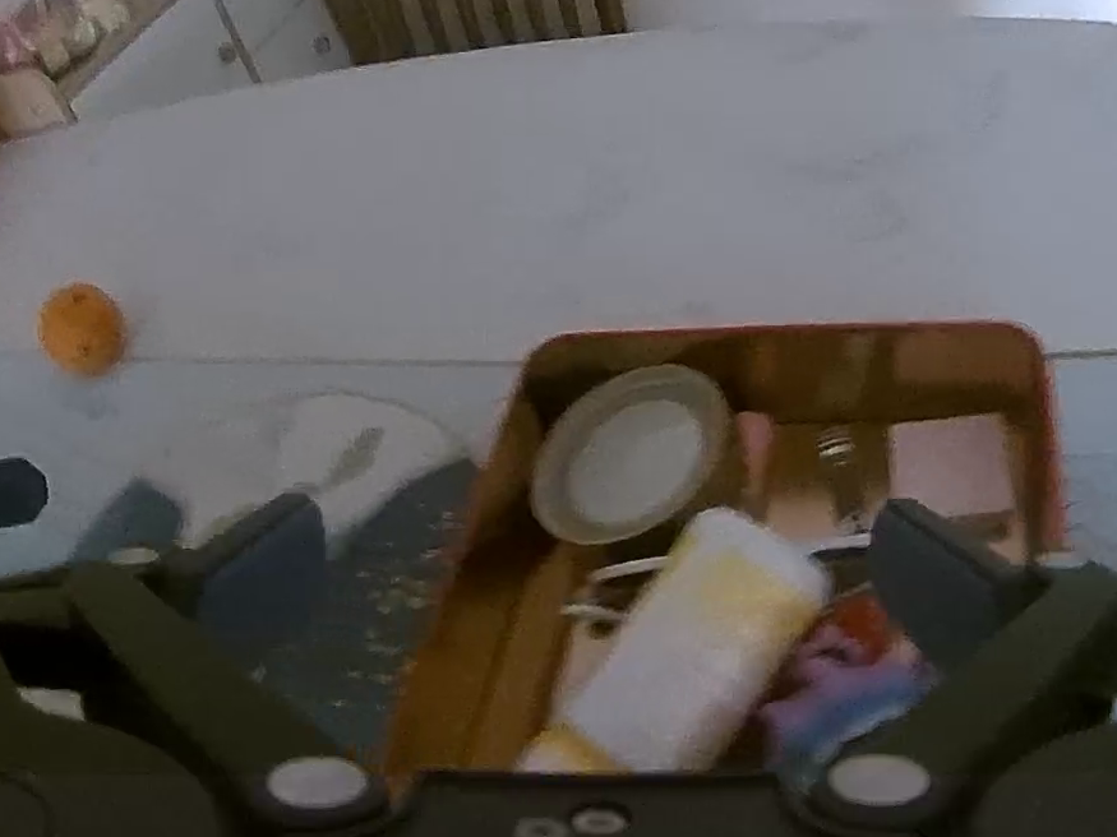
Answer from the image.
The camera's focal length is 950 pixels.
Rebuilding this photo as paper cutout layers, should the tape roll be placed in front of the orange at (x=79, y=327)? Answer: yes
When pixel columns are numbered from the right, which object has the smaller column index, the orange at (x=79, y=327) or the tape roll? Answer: the tape roll
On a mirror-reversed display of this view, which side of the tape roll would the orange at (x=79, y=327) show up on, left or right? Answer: right
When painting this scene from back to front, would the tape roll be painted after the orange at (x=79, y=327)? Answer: yes
